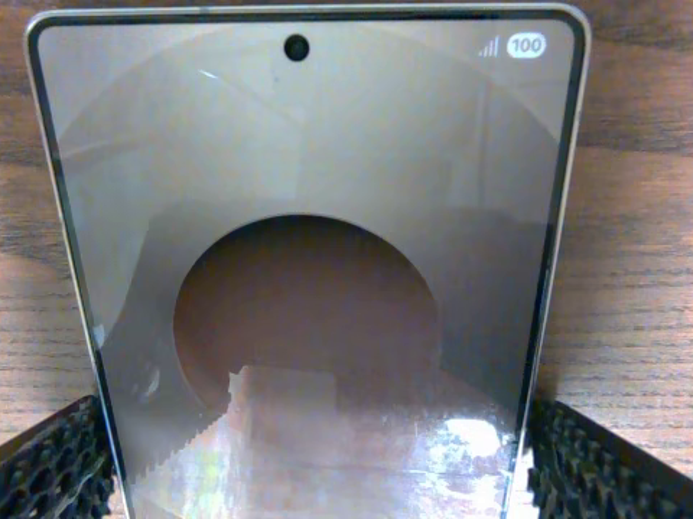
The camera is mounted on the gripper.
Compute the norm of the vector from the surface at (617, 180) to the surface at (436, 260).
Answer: Best guess: 3.4 centimetres.
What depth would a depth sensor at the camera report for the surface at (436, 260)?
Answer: Somewhere near 7.4 centimetres.
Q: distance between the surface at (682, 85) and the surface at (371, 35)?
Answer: About 5.0 centimetres apart.
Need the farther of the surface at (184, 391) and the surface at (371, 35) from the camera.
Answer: The surface at (184, 391).
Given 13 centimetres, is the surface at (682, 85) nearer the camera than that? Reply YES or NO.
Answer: YES
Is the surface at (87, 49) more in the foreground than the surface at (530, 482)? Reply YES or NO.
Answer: YES
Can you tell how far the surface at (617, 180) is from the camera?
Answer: Around 7.8 centimetres.
